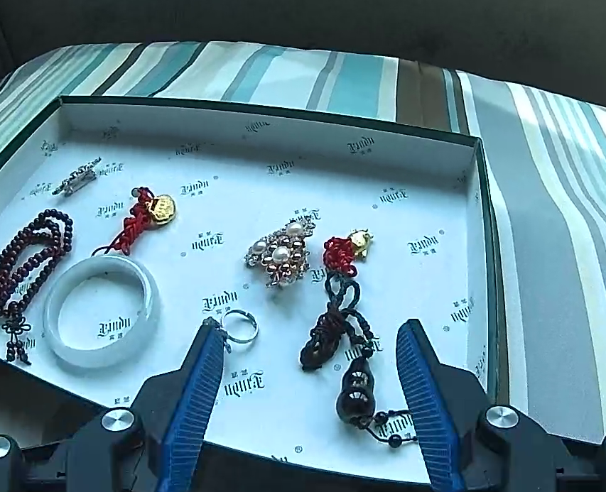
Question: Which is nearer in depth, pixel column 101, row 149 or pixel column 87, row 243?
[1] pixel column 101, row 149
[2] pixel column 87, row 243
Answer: [2] pixel column 87, row 243

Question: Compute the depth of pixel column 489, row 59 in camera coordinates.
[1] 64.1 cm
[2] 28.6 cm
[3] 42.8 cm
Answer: [1] 64.1 cm

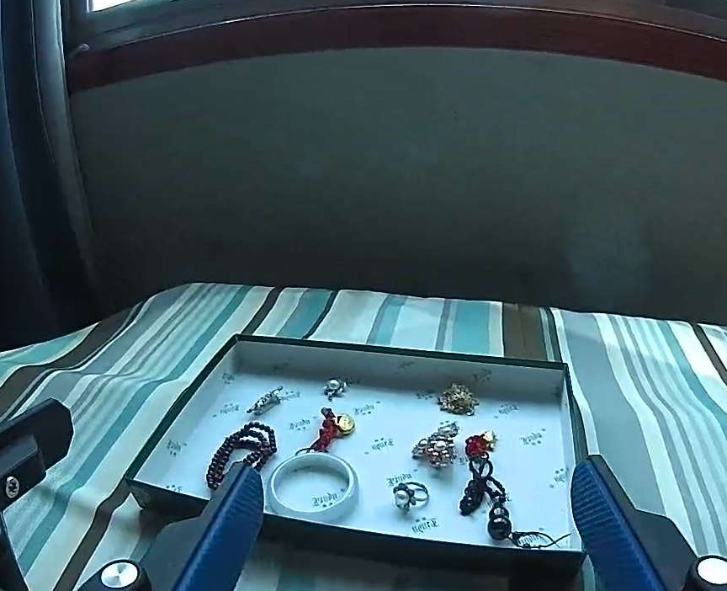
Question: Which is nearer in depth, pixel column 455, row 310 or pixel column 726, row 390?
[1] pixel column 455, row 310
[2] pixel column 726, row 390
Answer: [2] pixel column 726, row 390

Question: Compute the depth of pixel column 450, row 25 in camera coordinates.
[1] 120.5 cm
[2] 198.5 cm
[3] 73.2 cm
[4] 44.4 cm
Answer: [3] 73.2 cm

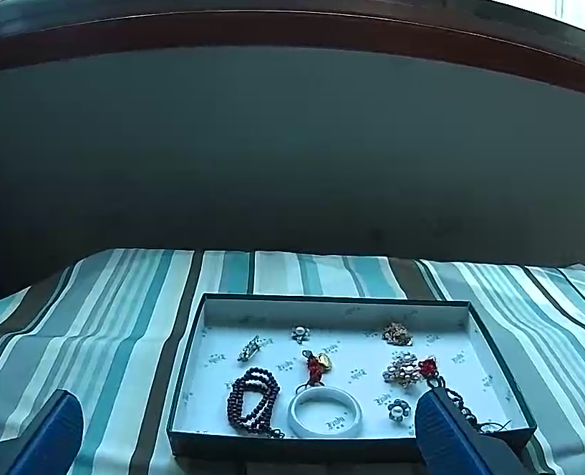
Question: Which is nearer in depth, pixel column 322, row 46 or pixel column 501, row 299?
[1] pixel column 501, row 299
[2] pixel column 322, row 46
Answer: [1] pixel column 501, row 299

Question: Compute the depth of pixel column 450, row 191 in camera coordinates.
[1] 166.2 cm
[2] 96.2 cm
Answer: [2] 96.2 cm

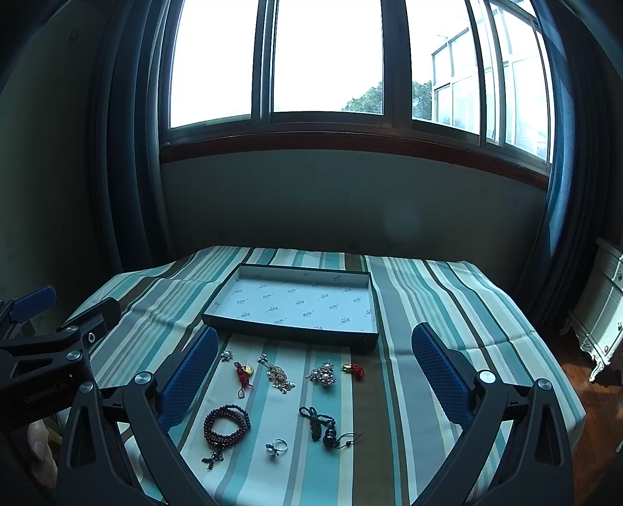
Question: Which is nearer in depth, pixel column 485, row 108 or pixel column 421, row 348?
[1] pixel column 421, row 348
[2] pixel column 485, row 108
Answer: [1] pixel column 421, row 348

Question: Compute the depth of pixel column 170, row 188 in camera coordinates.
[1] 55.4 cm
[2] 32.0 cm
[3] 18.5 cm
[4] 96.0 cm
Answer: [4] 96.0 cm

